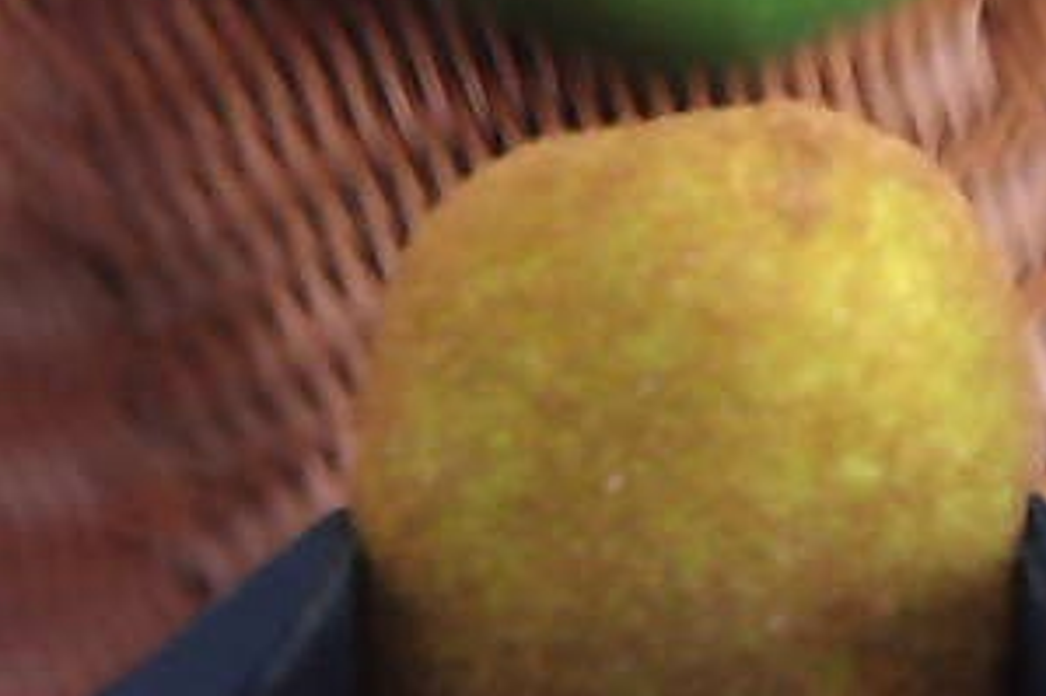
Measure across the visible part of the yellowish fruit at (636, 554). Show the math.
Physical size ≈ 4.5 cm
Edge pixels: (369, 554), (1016, 554)
Apparent size = 1016 − 369 = 647 px
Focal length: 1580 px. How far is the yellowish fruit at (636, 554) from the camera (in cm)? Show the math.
Distance from the camera = focal length × physical size ÷ apparent size = 1580 × 4.5 ÷ 647 = 11.0 cm
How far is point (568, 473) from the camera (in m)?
0.105
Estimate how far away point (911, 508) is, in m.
0.106
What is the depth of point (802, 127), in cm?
12.1
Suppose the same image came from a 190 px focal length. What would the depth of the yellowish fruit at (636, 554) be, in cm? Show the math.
Distance from the camera = focal length × physical size ÷ apparent size = 190 × 4.5 ÷ 647 = 1.3 cm
